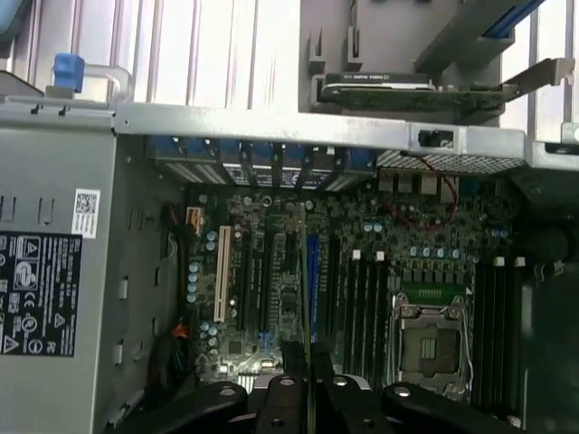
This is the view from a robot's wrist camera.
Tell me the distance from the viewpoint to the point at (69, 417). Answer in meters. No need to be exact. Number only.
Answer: 0.18
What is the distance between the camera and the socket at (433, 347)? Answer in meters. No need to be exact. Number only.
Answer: 0.34
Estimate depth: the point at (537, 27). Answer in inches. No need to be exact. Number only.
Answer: 15
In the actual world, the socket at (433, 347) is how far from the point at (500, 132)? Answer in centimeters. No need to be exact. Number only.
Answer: 22
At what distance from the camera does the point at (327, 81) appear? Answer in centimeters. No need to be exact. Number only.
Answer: 29
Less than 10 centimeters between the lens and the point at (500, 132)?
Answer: no
